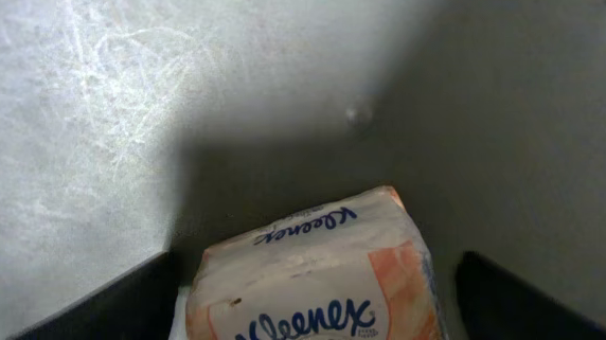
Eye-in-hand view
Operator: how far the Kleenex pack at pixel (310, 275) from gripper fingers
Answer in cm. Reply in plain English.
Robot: Straight-line range from the fingertips to the Kleenex pack at pixel (310, 275): 2.7 cm.
